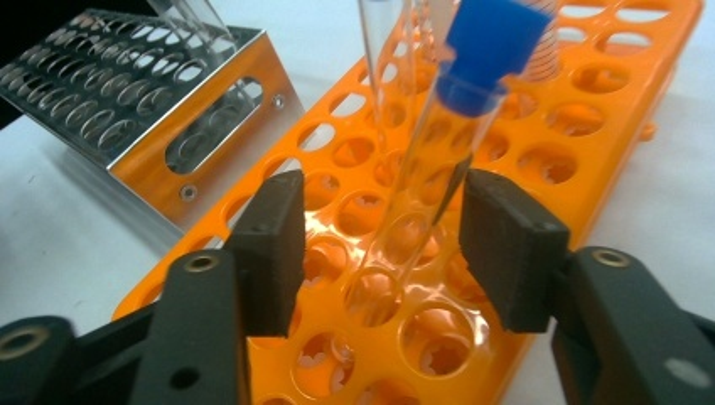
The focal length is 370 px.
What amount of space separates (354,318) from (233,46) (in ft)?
0.499

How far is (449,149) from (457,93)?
0.014 meters

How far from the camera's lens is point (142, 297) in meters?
0.133

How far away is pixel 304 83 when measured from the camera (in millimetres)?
282

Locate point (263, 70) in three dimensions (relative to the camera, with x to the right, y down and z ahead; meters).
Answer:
(-0.050, -0.070, 0.195)

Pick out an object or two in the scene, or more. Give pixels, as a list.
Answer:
- blue-capped glass tube (437,159)

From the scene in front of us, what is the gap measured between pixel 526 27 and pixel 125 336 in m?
0.089

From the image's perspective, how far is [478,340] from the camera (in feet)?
0.310

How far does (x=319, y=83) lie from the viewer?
276mm

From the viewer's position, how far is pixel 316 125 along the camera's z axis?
0.548 ft

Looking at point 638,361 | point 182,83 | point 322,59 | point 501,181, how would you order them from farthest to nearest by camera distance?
point 322,59 → point 182,83 → point 501,181 → point 638,361

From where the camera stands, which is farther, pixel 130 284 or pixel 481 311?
pixel 130 284

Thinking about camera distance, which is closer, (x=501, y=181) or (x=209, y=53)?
(x=501, y=181)

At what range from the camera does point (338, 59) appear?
28.7 centimetres

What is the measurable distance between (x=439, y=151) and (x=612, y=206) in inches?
4.55

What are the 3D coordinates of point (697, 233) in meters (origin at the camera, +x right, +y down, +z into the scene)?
(0.129, 0.012, 0.138)

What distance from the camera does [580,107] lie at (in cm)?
12.9

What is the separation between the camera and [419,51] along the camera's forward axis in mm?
175
